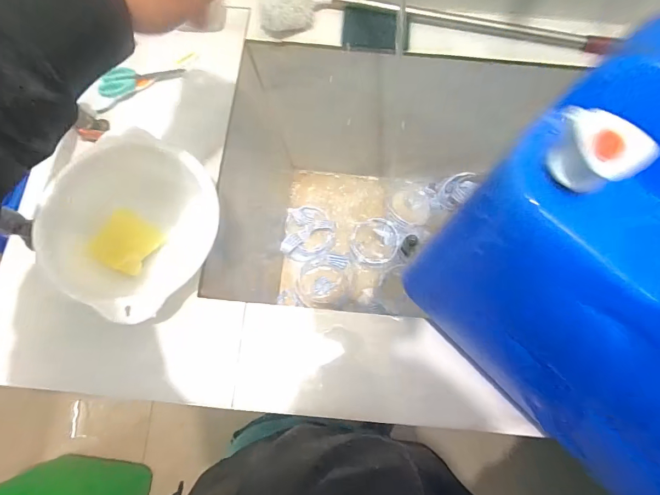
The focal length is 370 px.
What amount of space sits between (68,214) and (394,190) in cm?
69.7

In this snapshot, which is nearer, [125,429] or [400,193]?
[400,193]

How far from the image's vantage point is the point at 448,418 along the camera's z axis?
0.462m

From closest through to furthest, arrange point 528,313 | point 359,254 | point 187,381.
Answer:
point 528,313, point 187,381, point 359,254

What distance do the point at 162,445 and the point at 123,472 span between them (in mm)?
153

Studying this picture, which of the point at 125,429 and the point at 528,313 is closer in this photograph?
the point at 528,313

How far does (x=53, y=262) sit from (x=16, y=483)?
2.846ft

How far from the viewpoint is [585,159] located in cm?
19.1

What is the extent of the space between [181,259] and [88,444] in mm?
1185

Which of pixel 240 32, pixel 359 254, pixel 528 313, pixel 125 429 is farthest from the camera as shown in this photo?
pixel 125 429

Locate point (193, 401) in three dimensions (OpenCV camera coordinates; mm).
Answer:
(-163, 184, 446)

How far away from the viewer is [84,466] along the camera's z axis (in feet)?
3.301

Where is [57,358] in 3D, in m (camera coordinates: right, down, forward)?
(-0.357, 0.145, 0.488)

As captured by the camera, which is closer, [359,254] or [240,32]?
[240,32]

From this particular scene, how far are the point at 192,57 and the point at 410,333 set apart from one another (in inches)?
21.04

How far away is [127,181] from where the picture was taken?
0.482 metres

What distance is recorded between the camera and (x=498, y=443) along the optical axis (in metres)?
1.114

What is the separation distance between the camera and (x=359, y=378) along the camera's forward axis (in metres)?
0.478

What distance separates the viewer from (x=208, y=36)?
602 millimetres

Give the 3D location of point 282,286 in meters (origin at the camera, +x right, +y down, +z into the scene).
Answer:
(-0.114, 0.092, 0.888)

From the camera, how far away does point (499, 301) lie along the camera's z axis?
333mm

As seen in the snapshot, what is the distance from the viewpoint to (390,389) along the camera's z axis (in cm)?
47.9

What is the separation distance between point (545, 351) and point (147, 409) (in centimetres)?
133.4
